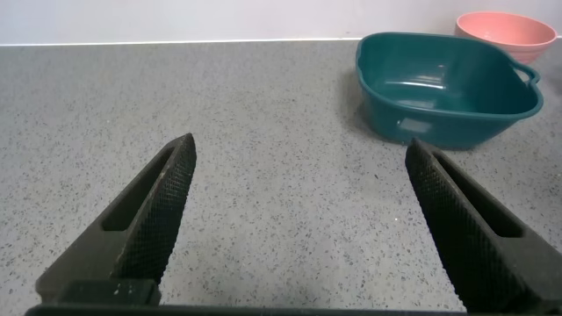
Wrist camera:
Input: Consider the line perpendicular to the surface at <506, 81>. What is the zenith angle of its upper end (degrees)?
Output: 81
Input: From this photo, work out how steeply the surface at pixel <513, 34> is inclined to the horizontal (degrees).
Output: 62
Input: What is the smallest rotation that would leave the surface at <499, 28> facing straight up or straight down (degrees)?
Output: 55
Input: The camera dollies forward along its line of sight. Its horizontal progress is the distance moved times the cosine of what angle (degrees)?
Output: 46
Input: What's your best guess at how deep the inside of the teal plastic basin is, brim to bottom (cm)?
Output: 8.0
